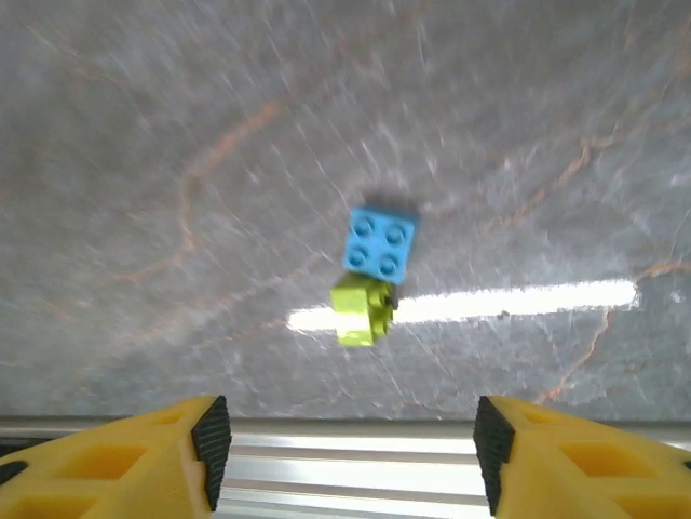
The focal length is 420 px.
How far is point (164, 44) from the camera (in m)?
0.237
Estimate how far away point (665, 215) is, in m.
0.185
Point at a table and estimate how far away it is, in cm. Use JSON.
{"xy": [163, 130], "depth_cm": 25.1}
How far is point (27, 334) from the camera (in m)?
0.343
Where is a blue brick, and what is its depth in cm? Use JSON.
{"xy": [380, 244], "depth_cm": 21.0}
